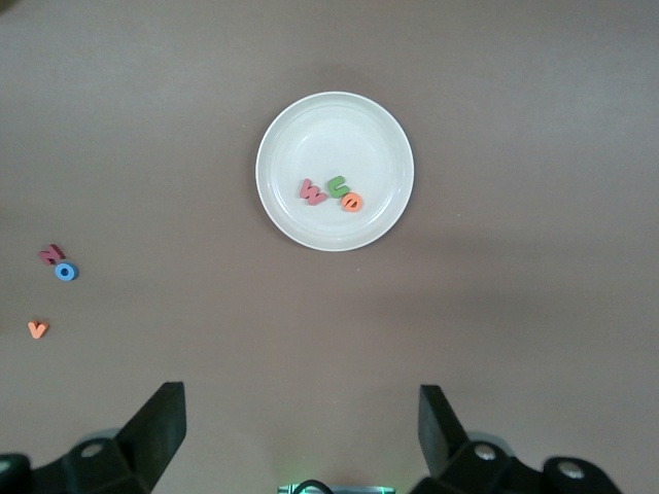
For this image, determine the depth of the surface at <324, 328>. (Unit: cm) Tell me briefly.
I'd estimate 58.0 centimeters.

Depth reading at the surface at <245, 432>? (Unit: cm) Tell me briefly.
About 62.3 centimeters.

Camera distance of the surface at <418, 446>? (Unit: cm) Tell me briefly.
Somewhere near 63.7 centimeters.

